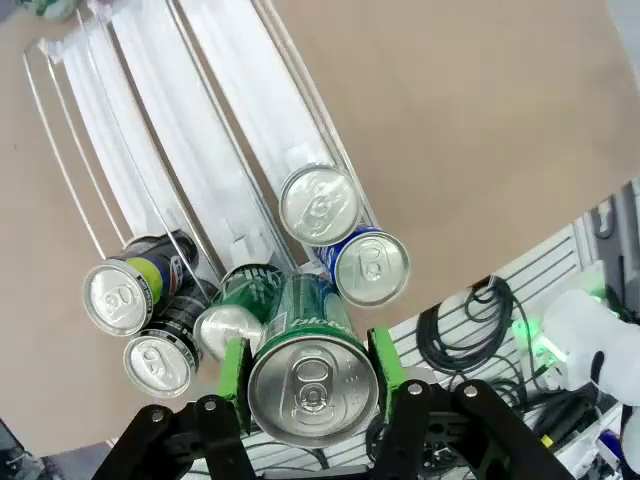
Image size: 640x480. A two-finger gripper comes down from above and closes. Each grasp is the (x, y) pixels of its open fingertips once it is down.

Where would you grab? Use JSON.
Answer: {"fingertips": [[308, 258], [377, 203]]}

